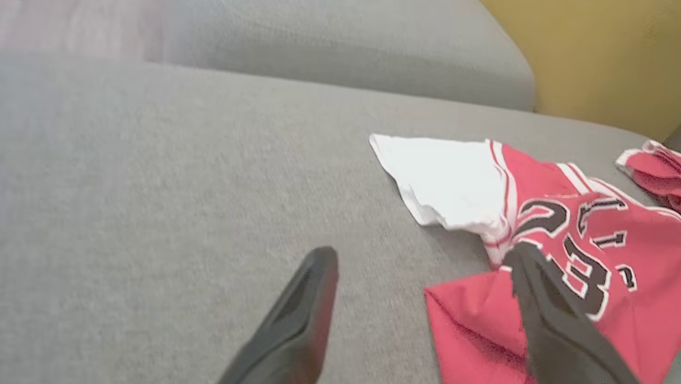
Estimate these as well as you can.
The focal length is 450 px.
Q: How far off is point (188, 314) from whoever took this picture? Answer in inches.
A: 9.0
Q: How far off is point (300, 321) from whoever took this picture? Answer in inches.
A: 3.3
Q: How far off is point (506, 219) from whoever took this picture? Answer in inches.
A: 12.3
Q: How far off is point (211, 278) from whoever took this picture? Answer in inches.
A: 9.7
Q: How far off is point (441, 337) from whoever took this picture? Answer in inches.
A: 9.6
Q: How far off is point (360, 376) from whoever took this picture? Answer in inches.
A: 8.9
